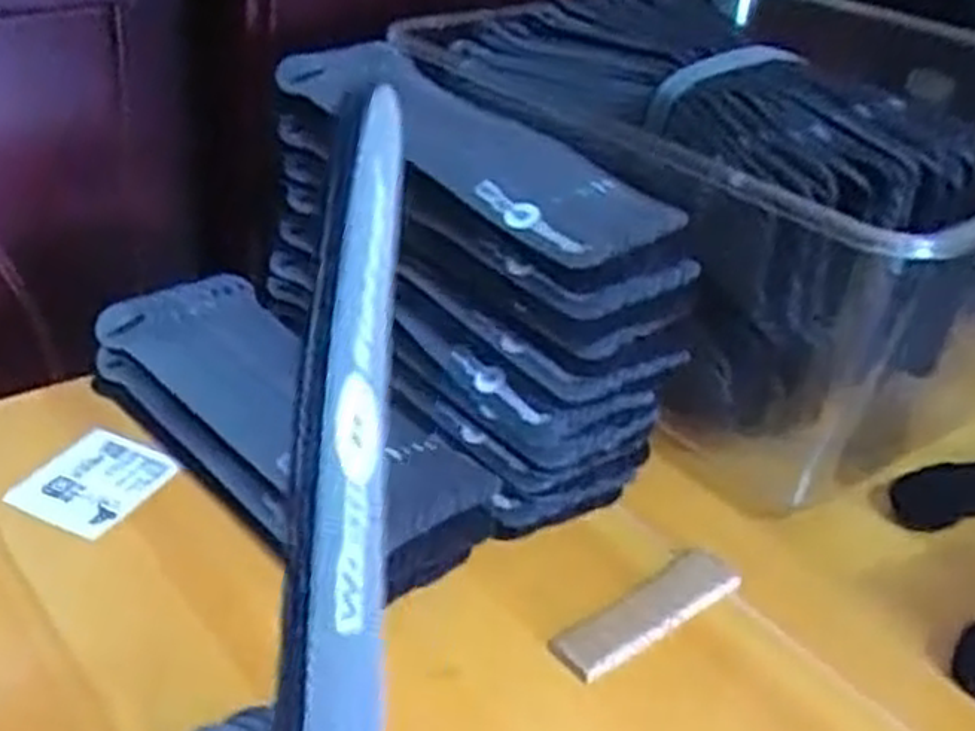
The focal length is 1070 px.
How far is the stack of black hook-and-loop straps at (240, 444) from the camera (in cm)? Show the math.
Endpoints: (116, 302), (454, 569)
Physical size ≈ 18.2 cm
Apparent size = √((454 - 116)² + (569 - 302)²) = 431 px
Depth = focal length · physical size / apparent size = 1070 · 18.2 / 431 = 45.2 cm
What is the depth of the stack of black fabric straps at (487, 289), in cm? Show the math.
Endpoints: (276, 122), (688, 358)
Physical size ≈ 21.1 cm
Apparent size = √((688 - 276)² + (358 - 122)²) = 475 px
Depth = focal length · physical size / apparent size = 1070 · 21.1 / 475 = 47.5 cm
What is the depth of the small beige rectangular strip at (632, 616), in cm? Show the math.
Endpoints: (563, 665), (723, 559)
Physical size ≈ 7.1 cm
Apparent size = √((723 - 563)² + (665 - 559)²) = 192 px
Depth = focal length · physical size / apparent size = 1070 · 7.1 / 192 = 39.6 cm
